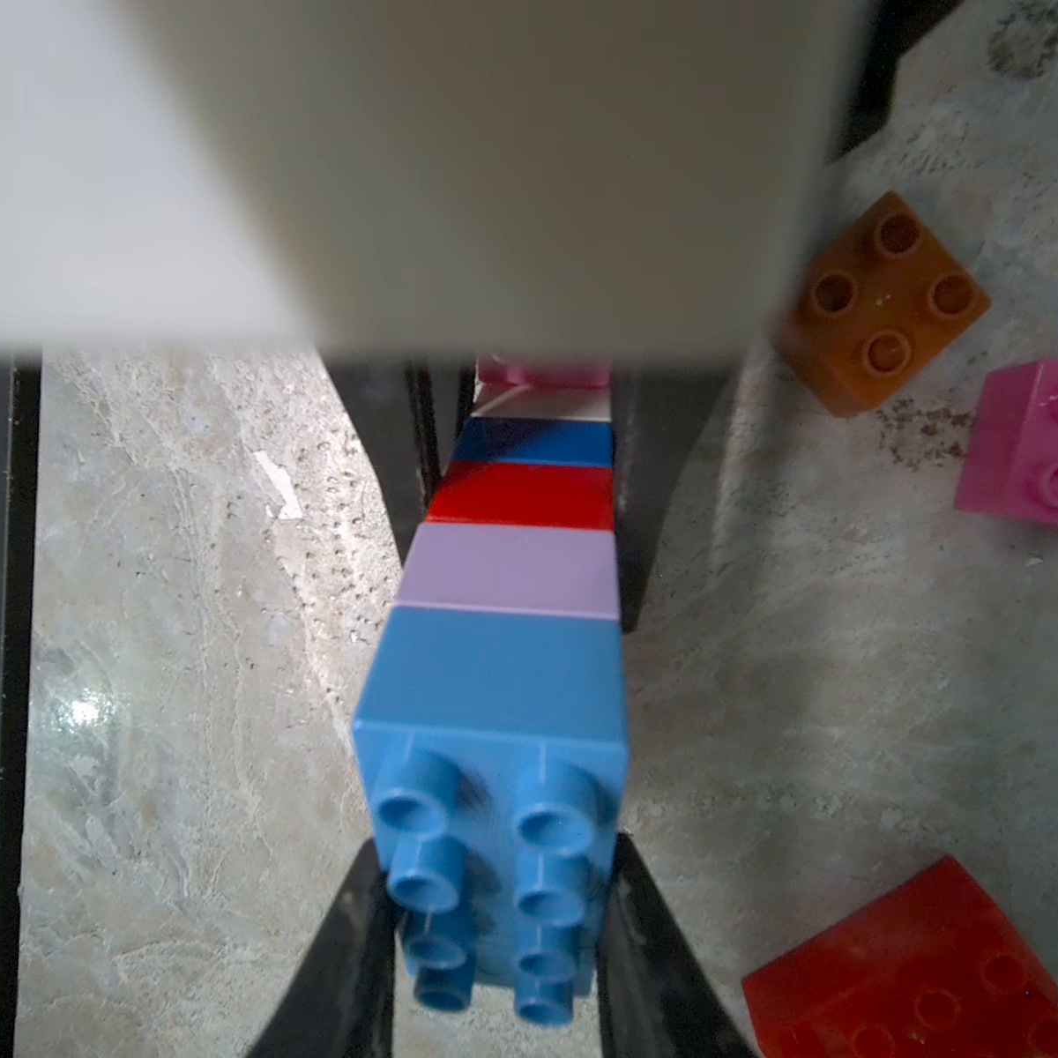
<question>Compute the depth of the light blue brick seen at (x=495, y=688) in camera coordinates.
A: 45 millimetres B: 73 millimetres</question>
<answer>B</answer>
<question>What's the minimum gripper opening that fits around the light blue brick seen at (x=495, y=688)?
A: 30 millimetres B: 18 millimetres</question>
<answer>A</answer>
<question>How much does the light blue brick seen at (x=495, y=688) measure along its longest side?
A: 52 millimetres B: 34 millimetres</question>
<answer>A</answer>
